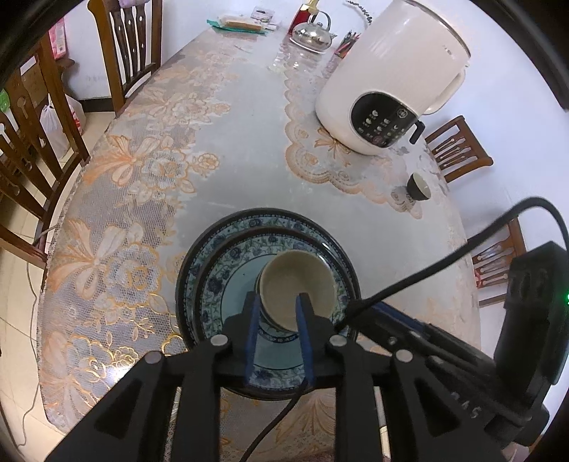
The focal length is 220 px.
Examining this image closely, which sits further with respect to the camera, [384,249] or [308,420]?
[384,249]

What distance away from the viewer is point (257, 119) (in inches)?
11.27

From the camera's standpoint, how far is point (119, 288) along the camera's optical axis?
152mm

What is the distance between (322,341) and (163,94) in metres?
0.374

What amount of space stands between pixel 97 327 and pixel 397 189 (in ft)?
1.545

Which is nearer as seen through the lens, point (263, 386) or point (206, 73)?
point (263, 386)

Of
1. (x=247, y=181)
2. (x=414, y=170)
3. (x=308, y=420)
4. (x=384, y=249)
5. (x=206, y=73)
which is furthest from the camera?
(x=414, y=170)

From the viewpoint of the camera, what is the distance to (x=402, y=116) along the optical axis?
24.0 centimetres

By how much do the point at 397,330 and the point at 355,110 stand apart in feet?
0.967

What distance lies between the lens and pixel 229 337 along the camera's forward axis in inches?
3.09

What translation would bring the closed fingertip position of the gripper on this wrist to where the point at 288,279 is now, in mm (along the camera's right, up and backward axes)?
(9, 9, -18)

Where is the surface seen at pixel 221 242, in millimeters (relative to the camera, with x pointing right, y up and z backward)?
(-46, 0, -181)

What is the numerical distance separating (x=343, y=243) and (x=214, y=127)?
22.5 cm

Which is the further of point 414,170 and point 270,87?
point 414,170

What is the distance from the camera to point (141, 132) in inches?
8.35

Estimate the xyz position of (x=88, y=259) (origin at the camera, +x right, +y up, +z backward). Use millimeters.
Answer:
(-175, -16, -147)

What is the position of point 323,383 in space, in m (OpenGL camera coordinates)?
(0.017, -0.049, -0.063)

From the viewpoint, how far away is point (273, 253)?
0.199 meters

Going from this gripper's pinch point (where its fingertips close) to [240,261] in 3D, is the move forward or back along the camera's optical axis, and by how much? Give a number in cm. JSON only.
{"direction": "forward", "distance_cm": 5.4}

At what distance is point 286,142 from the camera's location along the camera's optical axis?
285 mm

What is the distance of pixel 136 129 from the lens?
211mm

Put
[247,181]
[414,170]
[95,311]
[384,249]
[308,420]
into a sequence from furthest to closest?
1. [414,170]
2. [384,249]
3. [247,181]
4. [308,420]
5. [95,311]

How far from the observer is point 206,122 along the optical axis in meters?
0.251

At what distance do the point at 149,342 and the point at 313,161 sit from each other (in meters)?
0.292

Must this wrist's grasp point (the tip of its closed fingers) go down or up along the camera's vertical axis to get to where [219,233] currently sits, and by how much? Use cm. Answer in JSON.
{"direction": "up", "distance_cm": 4.3}

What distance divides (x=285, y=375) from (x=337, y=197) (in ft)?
0.730

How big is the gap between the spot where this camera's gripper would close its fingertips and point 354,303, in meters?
0.051
